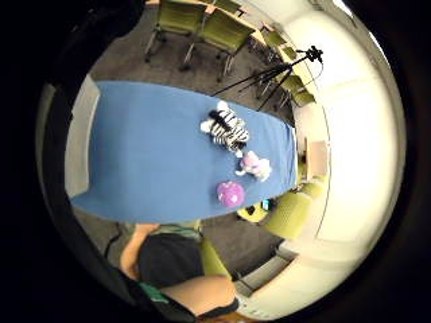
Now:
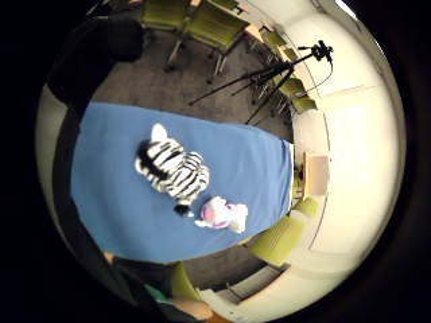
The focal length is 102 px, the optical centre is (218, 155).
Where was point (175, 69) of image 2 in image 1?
[189, 69]
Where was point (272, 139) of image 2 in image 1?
[279, 122]
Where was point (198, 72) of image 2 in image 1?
[208, 71]
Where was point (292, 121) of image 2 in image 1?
[294, 114]
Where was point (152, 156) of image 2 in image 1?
[223, 117]
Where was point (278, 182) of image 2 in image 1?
[285, 154]
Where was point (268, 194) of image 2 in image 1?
[279, 162]
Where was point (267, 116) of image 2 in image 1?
[270, 110]
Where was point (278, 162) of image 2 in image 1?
[284, 138]
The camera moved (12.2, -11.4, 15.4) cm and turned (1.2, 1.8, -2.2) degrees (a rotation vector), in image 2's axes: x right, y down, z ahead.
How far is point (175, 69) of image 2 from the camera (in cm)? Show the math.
Match in image 1: (189, 69)
Lens distortion: too large to triangulate
Estimated depth ~ 85.6 cm
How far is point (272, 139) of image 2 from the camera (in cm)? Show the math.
Match in image 1: (279, 122)
Lens distortion: too large to triangulate
Estimated depth ~ 44.1 cm
